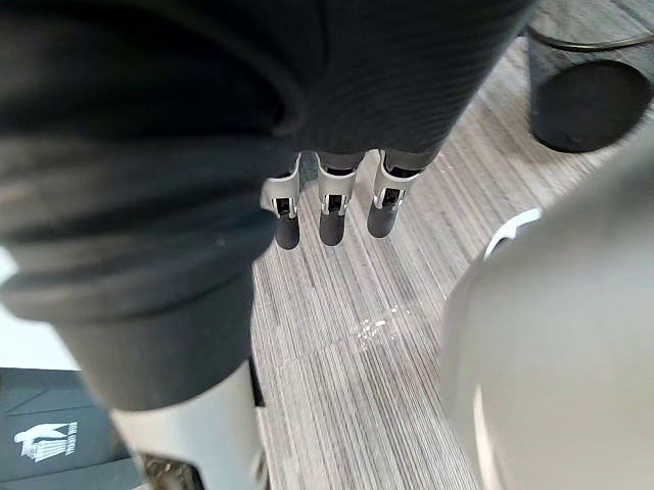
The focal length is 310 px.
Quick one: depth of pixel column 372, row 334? 603mm
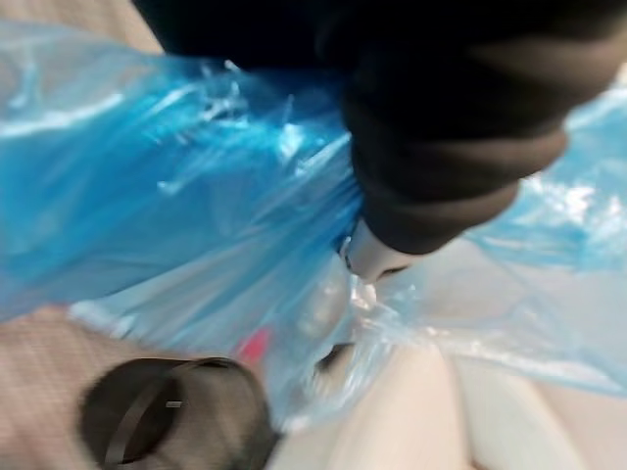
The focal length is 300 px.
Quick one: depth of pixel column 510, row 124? 61mm
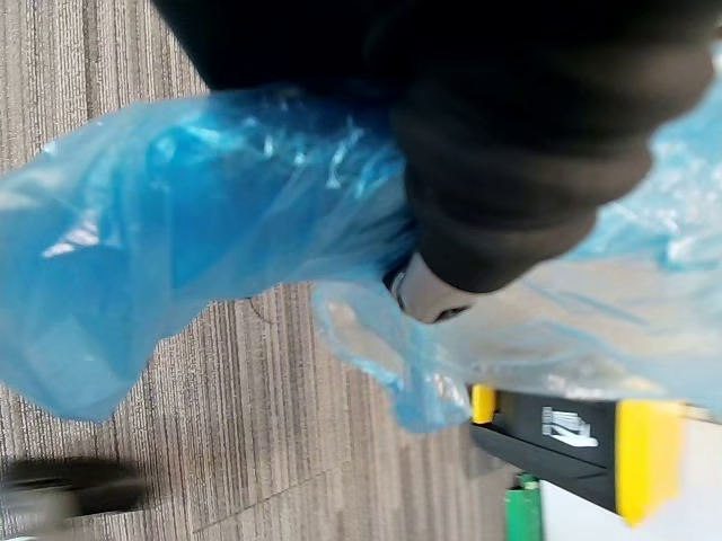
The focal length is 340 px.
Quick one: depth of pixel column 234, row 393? 566mm
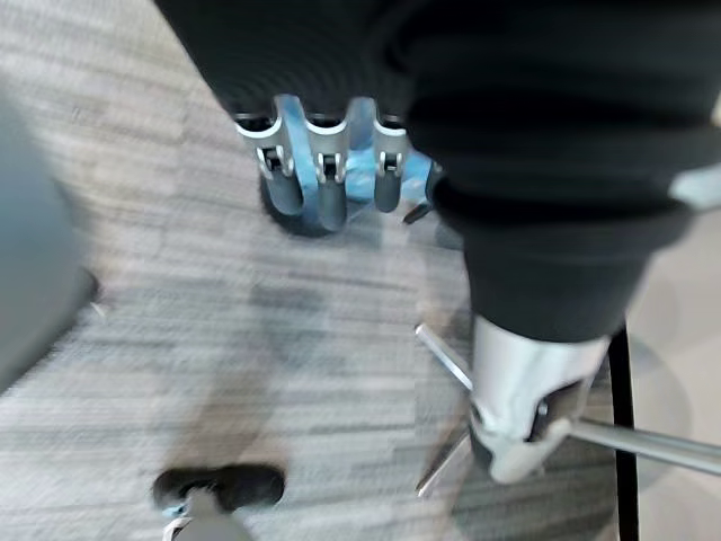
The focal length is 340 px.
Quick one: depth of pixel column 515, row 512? 720mm
